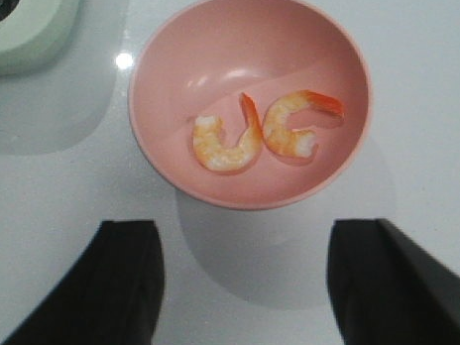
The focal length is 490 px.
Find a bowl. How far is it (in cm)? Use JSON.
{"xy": [264, 45], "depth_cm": 32.4}
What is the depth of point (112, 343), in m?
0.07
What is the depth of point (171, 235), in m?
0.30
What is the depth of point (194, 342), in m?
0.28
